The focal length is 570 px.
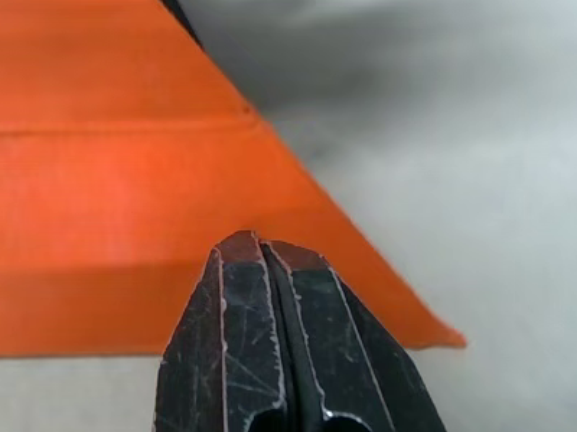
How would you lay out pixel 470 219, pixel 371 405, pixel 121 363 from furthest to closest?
pixel 470 219
pixel 121 363
pixel 371 405

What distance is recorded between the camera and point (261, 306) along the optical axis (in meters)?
0.071

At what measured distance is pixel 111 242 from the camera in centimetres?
9.9

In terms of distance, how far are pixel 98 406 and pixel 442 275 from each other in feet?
0.238

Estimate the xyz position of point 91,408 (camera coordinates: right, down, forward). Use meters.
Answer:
(-0.032, 0.032, 0.091)

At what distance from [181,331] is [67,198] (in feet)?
0.133

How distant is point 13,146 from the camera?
9.7cm

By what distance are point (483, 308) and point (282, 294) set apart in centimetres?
6.1

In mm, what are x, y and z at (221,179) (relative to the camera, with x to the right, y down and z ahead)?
(-13, -7, 104)

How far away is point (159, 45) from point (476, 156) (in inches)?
3.33

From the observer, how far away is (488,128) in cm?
15.2

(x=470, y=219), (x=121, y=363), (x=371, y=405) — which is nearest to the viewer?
(x=371, y=405)

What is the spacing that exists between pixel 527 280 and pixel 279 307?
0.074 meters

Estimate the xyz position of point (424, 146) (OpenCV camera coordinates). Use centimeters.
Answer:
(3.3, -1.8, 14.4)

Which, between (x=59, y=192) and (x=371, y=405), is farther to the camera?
(x=59, y=192)

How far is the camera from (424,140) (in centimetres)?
14.5

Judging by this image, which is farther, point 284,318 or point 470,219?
point 470,219

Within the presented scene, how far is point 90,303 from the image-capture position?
0.097 m

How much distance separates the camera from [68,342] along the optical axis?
9.5 centimetres

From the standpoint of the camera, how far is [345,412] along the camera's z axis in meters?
0.061

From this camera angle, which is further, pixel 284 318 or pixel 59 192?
pixel 59 192

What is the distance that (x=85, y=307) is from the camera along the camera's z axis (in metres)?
0.097
